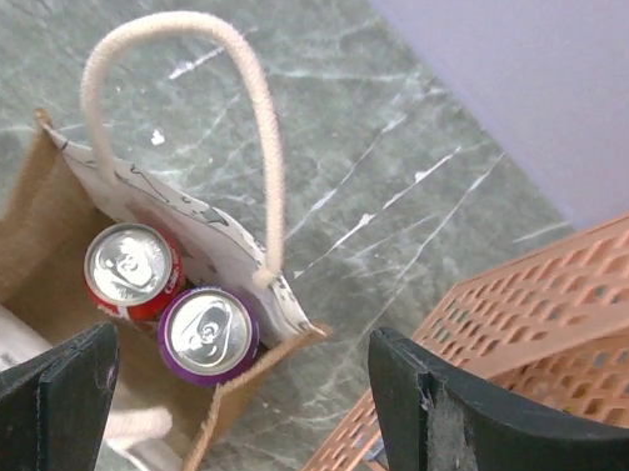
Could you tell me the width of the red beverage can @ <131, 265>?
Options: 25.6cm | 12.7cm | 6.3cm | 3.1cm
6.3cm
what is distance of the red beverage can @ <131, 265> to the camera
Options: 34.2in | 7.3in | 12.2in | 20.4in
12.2in
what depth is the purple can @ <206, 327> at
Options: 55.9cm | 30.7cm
30.7cm
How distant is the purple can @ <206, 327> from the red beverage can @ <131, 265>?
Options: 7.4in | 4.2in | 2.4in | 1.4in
2.4in
